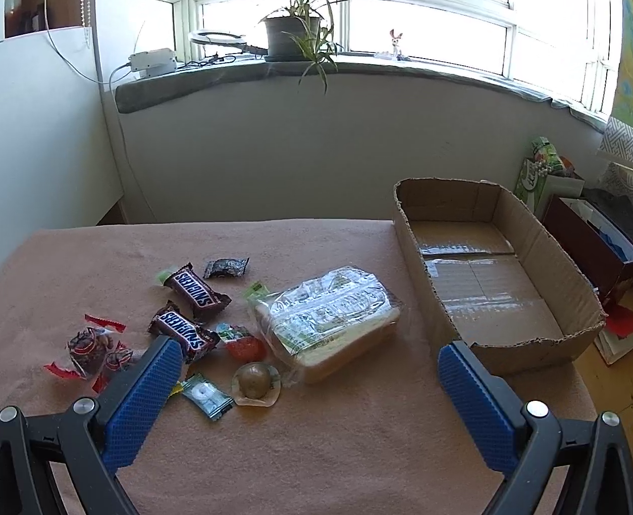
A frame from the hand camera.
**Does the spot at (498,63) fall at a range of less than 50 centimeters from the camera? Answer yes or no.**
no

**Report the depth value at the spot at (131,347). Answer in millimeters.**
250 millimeters

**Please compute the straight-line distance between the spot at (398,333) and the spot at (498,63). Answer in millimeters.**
1671 millimeters

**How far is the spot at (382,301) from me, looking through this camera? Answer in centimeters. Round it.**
25 centimeters

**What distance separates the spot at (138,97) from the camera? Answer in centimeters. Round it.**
62 centimeters

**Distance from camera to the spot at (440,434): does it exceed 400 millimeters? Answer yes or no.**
no

